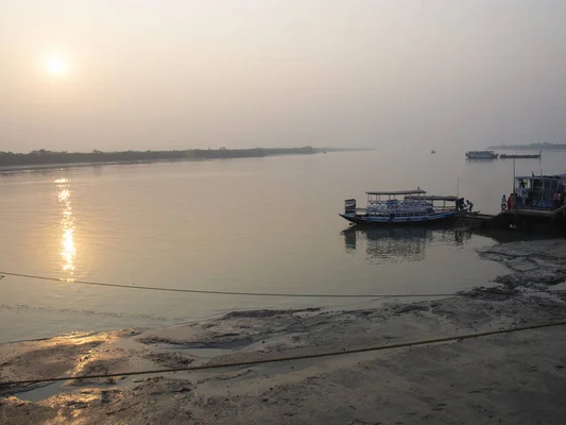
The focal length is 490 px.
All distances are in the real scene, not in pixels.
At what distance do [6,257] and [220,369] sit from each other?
21299 millimetres

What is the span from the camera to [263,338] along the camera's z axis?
12947 mm

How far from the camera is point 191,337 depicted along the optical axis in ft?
43.8

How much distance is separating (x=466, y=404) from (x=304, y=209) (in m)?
38.3

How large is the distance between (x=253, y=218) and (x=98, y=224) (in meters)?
12.2

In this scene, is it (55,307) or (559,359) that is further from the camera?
(55,307)

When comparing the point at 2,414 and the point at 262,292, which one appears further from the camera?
the point at 262,292

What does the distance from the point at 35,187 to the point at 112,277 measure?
64101 millimetres

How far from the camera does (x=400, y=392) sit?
356 inches

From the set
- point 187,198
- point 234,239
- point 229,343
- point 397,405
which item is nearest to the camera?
point 397,405

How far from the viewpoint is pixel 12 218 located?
43544 mm

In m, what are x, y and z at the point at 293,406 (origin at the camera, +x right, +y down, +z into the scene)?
(0.19, 3.41, 8.70)

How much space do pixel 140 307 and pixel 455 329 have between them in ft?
34.2

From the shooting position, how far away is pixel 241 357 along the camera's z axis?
11.4 m

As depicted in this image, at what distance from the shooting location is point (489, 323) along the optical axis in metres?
12.9

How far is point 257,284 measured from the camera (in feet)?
66.0

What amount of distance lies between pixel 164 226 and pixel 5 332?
865 inches

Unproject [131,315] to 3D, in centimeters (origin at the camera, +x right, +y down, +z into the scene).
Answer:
(-498, 337, 1632)

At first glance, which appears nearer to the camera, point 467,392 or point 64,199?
point 467,392

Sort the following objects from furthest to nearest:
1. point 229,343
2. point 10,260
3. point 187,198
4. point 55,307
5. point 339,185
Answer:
point 339,185
point 187,198
point 10,260
point 55,307
point 229,343

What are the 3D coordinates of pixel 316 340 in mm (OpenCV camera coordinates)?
(845, 3181, 12277)

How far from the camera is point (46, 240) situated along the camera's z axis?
32.3m

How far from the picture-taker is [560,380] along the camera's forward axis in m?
9.19
